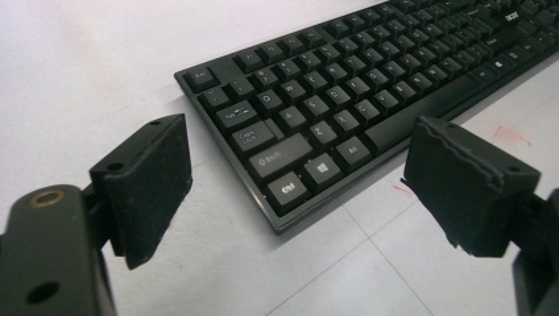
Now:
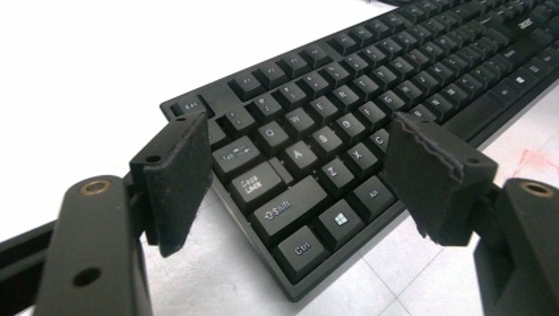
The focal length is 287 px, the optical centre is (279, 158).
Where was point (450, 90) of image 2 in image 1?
[431, 70]
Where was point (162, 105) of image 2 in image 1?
[176, 74]
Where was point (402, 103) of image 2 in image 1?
[386, 79]
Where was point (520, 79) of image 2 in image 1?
[498, 64]
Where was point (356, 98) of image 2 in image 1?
[345, 73]
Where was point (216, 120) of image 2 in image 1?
[221, 87]
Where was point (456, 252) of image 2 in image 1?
hidden
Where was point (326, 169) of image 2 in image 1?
[313, 129]
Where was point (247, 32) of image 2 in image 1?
[253, 19]
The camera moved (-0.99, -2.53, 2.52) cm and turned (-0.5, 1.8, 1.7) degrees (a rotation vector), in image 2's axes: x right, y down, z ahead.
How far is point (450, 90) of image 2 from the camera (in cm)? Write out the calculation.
In image 1: (431, 70)
Lens distortion: small
Corrected for the turn = (431, 70) rotated by (0.5, -1.8, -1.7) degrees = (417, 64)
Disparity in x = 417 - 450 = -33 px
Pixels from centre = 417 - 279 = 138 px
Depth = (focal length * move right - pixels from centre * move ahead) / disparity = (287 * (-0.99) - 138 * 2.52) / (-33) = (-284.13 - 347.76) / (-33) = -631.89 / (-33) = 19.1 cm
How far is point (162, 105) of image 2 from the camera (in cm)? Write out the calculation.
In image 1: (176, 74)
Lens distortion: small
Corrected for the turn = (176, 74) rotated by (0.5, -1.8, -1.7) degrees = (163, 74)
Disparity in y = 74 - 105 = -31 px
Pixels from centre = 74 - 158 = -84 px
Depth = (focal length * move down - pixels from centre * move ahead) / disparity = (287 * (-2.53) - (-84) * 2.52) / (-31) = (-726.11 - (-211.68)) / (-31) = -514.43 / (-31) = 16.6 cm
